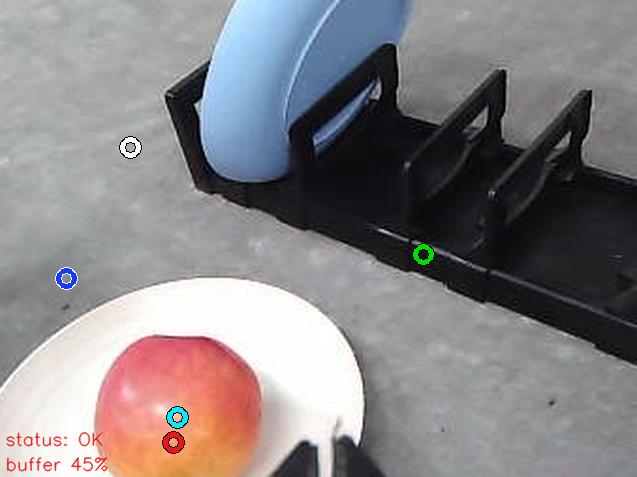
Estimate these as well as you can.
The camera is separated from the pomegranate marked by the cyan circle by 38 cm.
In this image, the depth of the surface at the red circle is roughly 38 cm.
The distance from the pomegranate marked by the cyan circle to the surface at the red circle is 1 cm.
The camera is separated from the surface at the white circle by 65 cm.
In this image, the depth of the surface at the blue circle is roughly 55 cm.
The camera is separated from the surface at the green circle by 49 cm.
